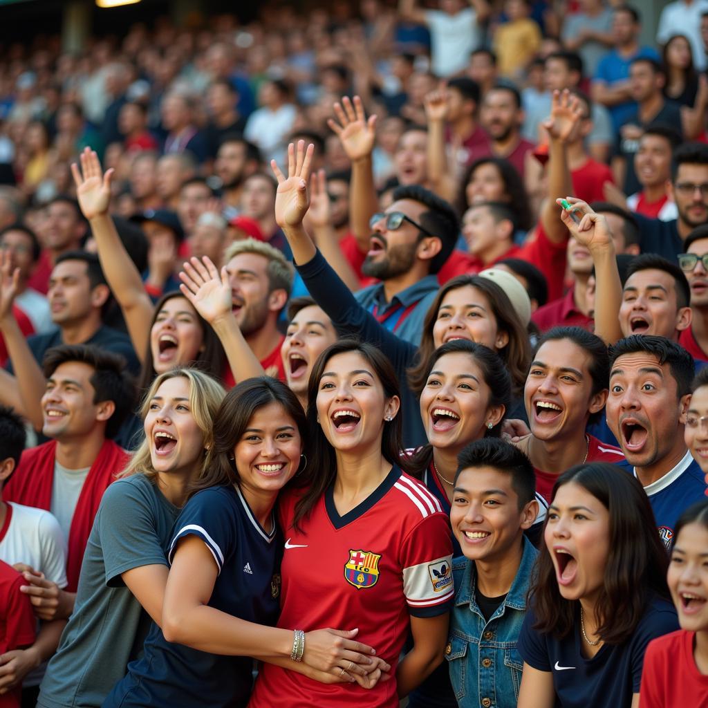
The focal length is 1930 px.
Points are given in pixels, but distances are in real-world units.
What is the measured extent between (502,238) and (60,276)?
9.55 feet

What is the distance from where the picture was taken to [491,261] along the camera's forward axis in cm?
1285

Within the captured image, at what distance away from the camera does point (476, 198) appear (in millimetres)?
14084

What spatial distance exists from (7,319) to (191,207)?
557 cm

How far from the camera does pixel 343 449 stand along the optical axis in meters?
7.45

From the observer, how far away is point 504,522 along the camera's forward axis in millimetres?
6879

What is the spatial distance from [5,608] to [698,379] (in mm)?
3286

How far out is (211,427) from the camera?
8096 millimetres

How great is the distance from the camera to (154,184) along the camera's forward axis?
18.7 meters

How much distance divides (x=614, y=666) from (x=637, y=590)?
26 cm

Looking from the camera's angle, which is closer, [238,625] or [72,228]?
[238,625]

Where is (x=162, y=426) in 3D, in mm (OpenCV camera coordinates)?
(-799, 305, 8060)

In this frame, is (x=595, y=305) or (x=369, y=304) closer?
(x=595, y=305)

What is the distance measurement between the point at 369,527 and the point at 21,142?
22.6 meters

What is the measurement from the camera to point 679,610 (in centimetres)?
537

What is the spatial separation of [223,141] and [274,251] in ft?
30.8

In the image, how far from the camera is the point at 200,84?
2852 cm

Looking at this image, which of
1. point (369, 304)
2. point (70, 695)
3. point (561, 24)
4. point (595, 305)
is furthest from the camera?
point (561, 24)

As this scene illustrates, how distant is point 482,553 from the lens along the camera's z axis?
22.4 ft

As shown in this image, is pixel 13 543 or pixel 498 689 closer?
pixel 498 689

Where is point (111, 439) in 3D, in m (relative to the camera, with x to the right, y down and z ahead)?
(-1.26, 0.44, 10.02)

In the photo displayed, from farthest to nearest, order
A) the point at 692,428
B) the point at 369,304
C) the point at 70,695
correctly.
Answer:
the point at 369,304, the point at 70,695, the point at 692,428

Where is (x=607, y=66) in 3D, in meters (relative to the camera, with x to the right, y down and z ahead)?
(2.61, -2.97, 19.85)
